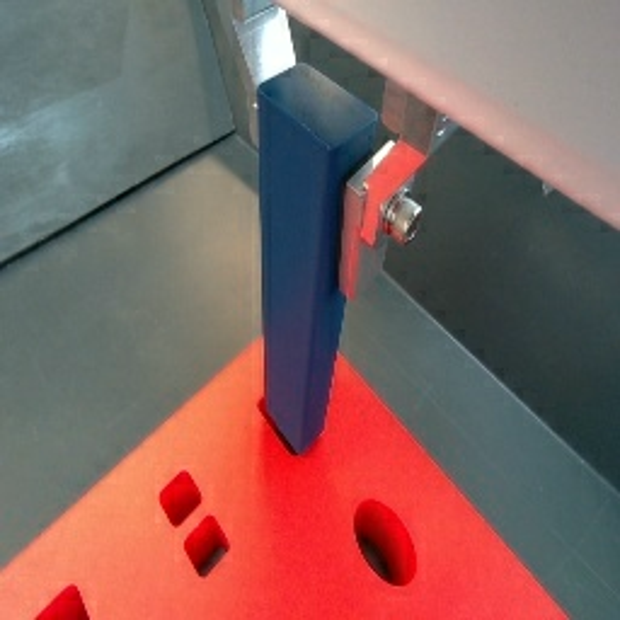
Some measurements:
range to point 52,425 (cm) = 27.2
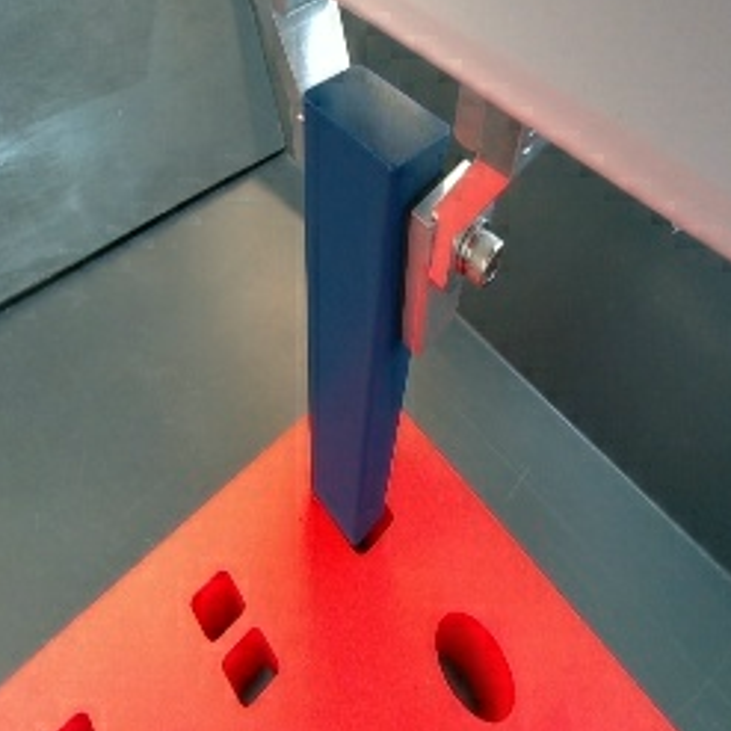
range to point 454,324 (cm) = 36.0
